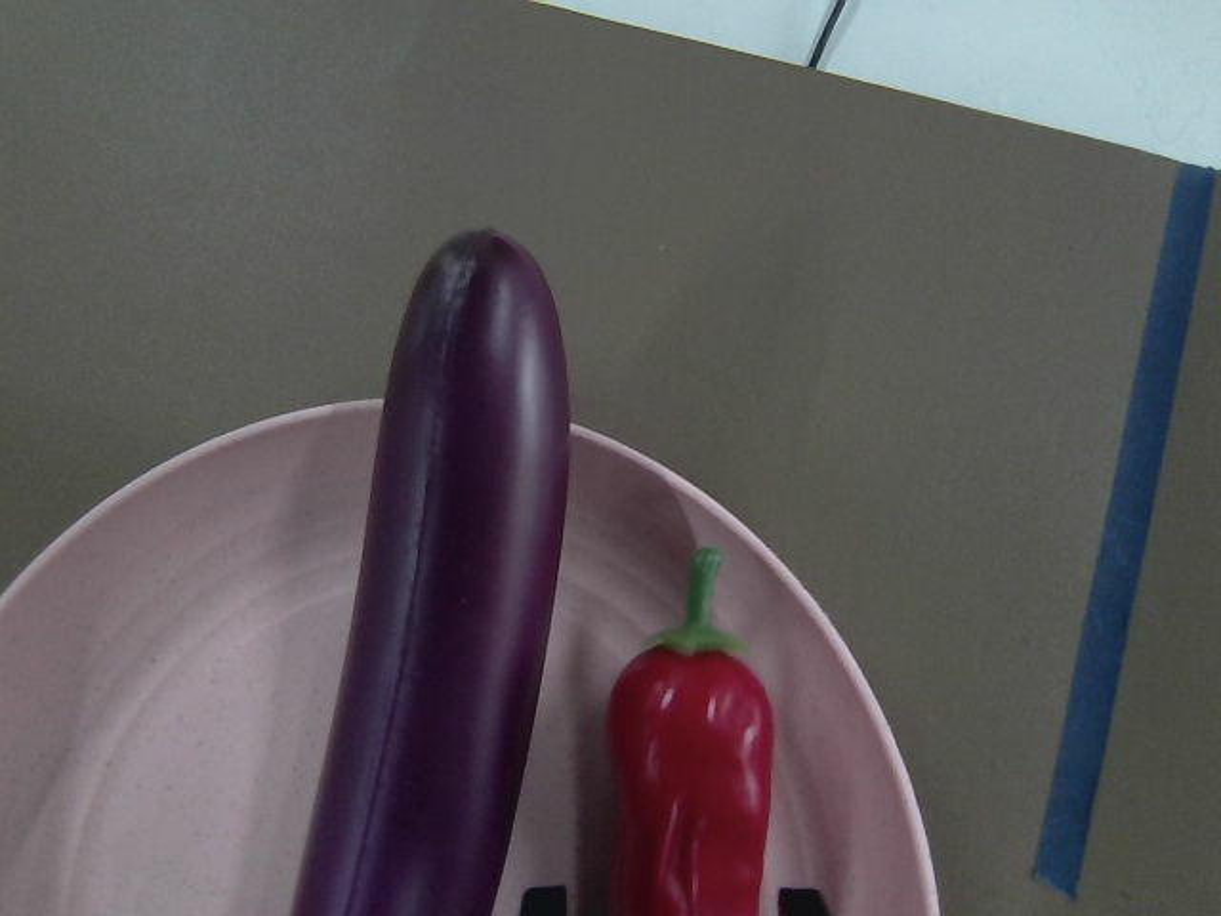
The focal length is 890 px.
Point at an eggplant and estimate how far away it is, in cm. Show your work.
Pixel: (458, 575)
Endpoints: (362, 567), (553, 602)
Apparent span = √((553 - 362)² + (602 - 567)²) = 194 px
Real span ≈ 4.2 cm
Depth = focal length · real span / apparent span = 890 · 4.2 / 194 = 19.3 cm
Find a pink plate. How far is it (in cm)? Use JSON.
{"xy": [172, 647], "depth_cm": 21.9}
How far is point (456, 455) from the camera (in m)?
0.18
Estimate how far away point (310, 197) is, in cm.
26.8
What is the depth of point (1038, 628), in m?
0.21
